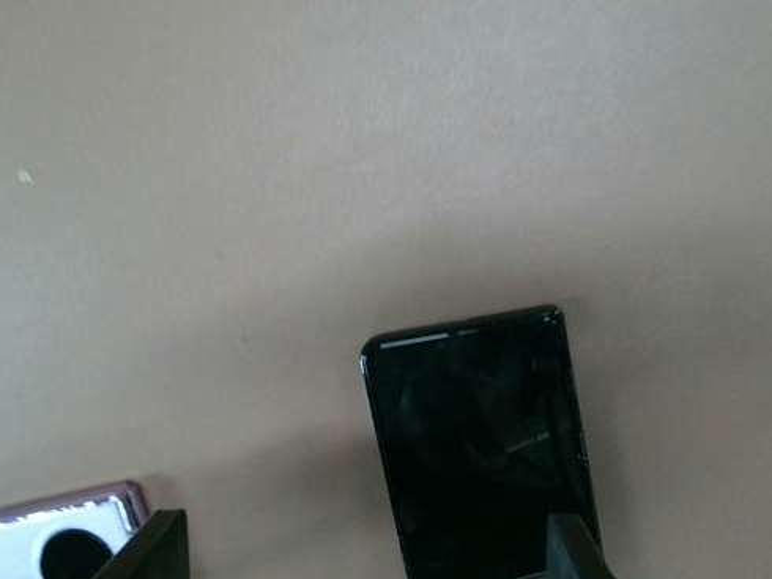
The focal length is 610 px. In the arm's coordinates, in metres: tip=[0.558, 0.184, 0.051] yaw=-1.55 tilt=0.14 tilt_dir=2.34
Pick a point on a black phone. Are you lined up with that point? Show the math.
Black phone: pixel (471, 398)
Spot straight below the gripper: (393, 447)
Offset right in the picture ≈ 0.027 m
Offset up in the picture ≈ 0.017 m
Picture right, in the arm's axes = (cos(yaw), sin(yaw)) = (cos(-1.55), sin(-1.55)) = (0.021, -1.000)
Picture up, in the arm's axes = (-sin(yaw), cos(yaw)) = (1.000, 0.021)
Move = offset right × picture right + offset up × picture up = 0.027 × (0.021, -1.000) + 0.017 × (1.000, 0.021) = (0.018, -0.027) m
Target = tip + move = (0.558, 0.184) + (0.018, -0.027) = (0.576, 0.157) m
Distance to move = √(0.018² + (-0.027)²) = 0.032 m
Lined up (within 0.02 m)? 0.032 ≥ 0.02, so no
